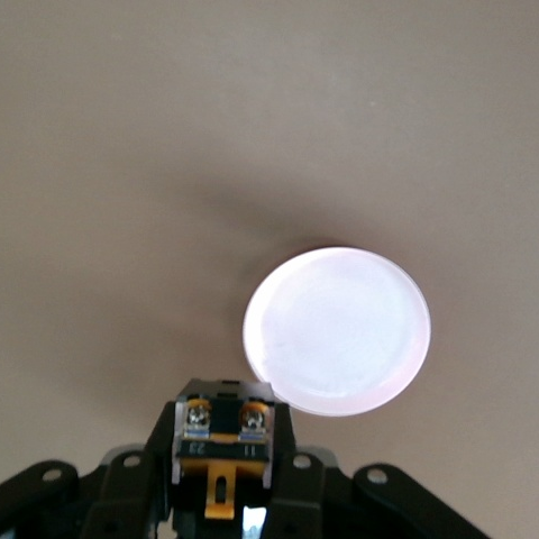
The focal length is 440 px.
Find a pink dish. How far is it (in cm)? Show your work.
Location: (338, 330)
Edge pixels: (276, 269), (399, 392)
Size in pixels = sqrt((399 - 276)**2 + (392 - 269)**2) = 174 px
Actual size ~ 18.4 cm
Depth = focal length * actual size / size in pixels = 440 * 18.4 / 174 = 46.5 cm
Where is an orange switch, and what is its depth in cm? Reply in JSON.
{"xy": [224, 450], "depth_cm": 12.7}
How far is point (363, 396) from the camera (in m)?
0.461
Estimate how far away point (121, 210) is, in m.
0.434
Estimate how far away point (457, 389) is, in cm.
46.1
